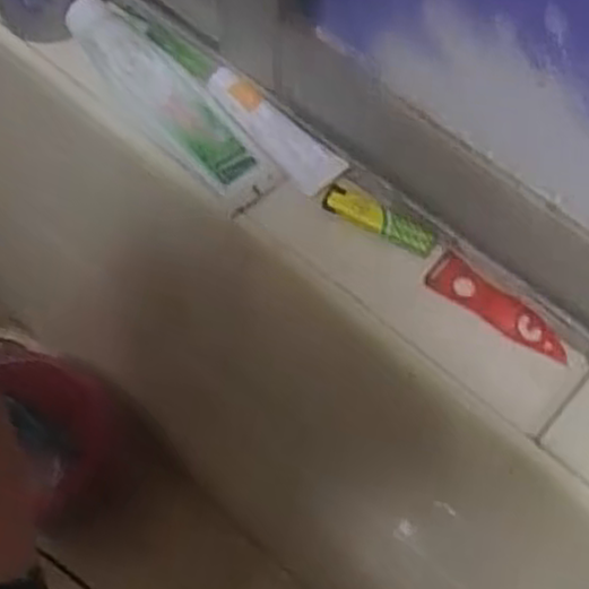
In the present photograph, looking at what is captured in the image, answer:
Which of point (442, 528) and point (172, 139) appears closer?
point (172, 139)

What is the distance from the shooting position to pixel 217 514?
1282 millimetres

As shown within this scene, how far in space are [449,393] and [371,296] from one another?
81 millimetres

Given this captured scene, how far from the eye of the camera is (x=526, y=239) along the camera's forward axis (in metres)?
0.53

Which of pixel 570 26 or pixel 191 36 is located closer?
pixel 570 26

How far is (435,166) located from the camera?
0.54m

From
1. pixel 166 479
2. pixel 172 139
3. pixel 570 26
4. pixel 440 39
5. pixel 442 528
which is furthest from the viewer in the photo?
pixel 166 479

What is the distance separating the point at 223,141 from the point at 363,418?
0.28 metres

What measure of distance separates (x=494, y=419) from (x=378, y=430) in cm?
21.2

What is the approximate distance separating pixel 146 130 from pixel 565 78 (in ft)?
0.96

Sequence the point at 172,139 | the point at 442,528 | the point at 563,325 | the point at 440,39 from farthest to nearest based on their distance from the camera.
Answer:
the point at 442,528
the point at 172,139
the point at 563,325
the point at 440,39

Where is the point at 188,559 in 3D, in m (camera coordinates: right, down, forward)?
(-0.157, 0.392, 1.273)

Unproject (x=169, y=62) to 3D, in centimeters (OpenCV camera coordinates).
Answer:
(-8.7, -16.1, 61.1)

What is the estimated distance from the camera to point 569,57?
42.6cm

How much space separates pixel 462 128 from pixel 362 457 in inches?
14.30

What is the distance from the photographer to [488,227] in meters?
0.54

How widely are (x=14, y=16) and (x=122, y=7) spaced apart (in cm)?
7.5

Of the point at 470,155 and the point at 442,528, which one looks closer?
the point at 470,155

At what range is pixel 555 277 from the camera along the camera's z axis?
53.2 cm

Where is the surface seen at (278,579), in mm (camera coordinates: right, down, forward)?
(-23, 423, 1273)

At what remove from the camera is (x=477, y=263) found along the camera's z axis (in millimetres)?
562

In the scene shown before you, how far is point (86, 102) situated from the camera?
2.047 ft

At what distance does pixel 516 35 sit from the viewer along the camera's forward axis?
0.44 meters
